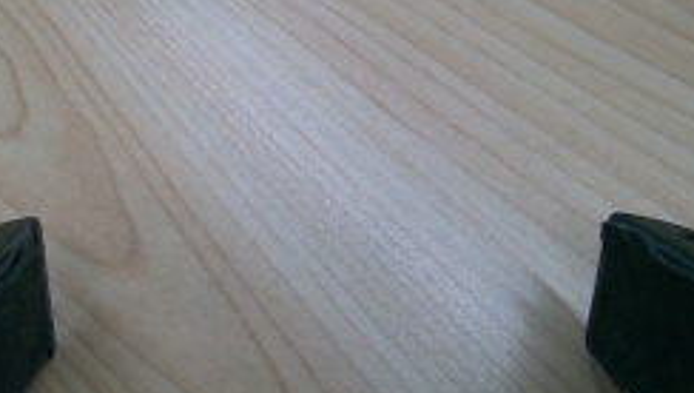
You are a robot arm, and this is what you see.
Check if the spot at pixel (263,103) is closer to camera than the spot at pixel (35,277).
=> no
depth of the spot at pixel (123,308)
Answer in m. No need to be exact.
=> 0.10
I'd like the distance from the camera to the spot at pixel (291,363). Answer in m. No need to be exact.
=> 0.10
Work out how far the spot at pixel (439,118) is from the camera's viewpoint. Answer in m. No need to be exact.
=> 0.12
